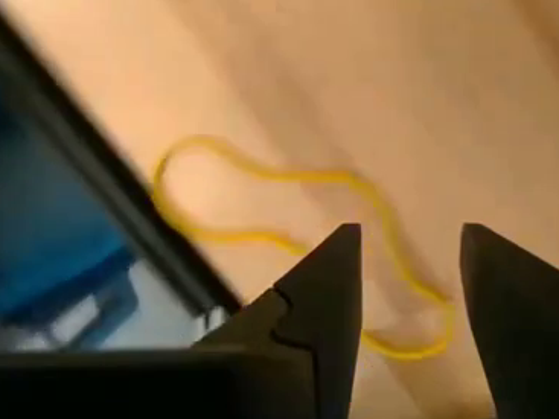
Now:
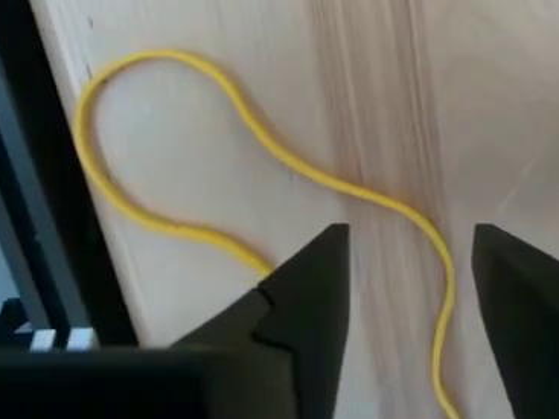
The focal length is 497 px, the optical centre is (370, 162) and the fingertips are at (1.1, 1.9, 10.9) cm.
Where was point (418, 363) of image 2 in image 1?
[393, 269]
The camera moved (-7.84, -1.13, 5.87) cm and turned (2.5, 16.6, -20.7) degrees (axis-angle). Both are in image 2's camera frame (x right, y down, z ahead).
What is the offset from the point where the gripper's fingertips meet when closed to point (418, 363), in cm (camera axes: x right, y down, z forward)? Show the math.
In image 1: (393, 269)
Lens distortion: small
Without the rotation = (393, 269) rotated by (-2.5, -16.6, 20.7) degrees = (203, 271)
Disparity in x = 203 − 418 = -215 px
Pixels from centre = 203 − 370 = -167 px
Depth = (focal length × move right − pixels from centre × move ahead) ÷ disparity = (497 × (-7.84) − (-167) × 5.87) ÷ (-215) = (-3896.48 − (-980.29)) ÷ (-215) = -2916.19 ÷ (-215) = 13.6 cm
Right of the camera = (x − centre x) × depth ÷ focal length = (418 − 370) × 13.6 ÷ 497 = 1.3 cm
Down from the camera = (y − centre y) × depth ÷ focal length = (363 − 162) × 13.6 ÷ 497 = 5.5 cm
Offset = (right, down, depth) − fingertips = (1.3, 5.5, 13.6) − (1.1, 1.9, 10.9) = (0.2, 3.6, 2.7) cm
Between the fingers? no
